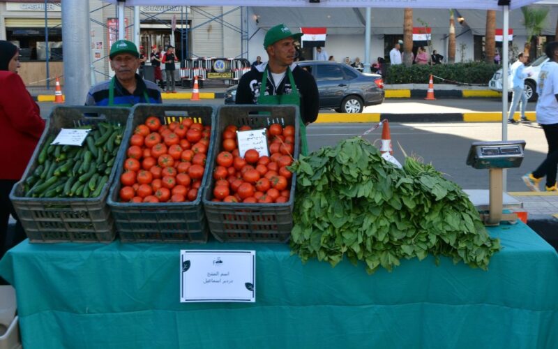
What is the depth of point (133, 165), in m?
3.697
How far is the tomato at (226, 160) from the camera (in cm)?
374.8
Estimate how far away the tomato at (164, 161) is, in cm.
374.4
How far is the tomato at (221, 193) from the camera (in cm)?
351.2
